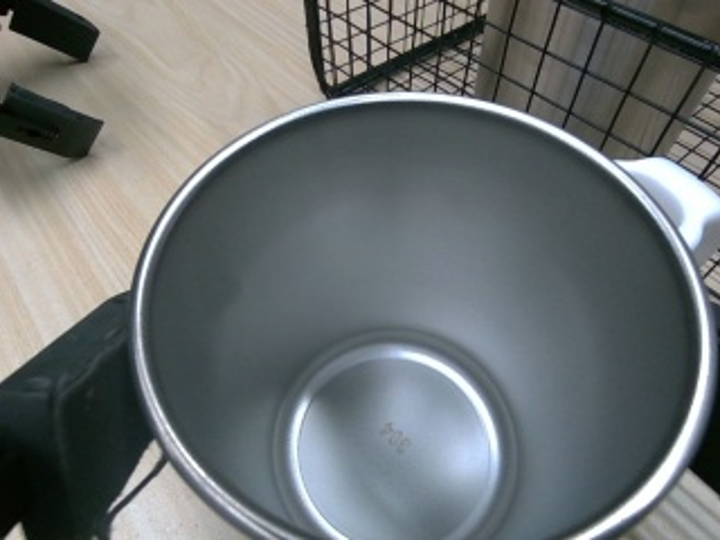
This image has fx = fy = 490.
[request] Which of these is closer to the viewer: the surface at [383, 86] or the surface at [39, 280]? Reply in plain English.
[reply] The surface at [39, 280] is closer.
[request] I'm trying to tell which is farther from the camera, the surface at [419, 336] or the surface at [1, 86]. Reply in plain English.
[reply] The surface at [1, 86], by depth.
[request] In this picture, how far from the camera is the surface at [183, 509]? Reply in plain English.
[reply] It's roughly 147 mm from the lens.
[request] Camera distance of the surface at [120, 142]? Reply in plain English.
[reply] Roughly 252 mm from the viewpoint.
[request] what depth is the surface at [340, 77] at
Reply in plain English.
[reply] Close to 279 mm.
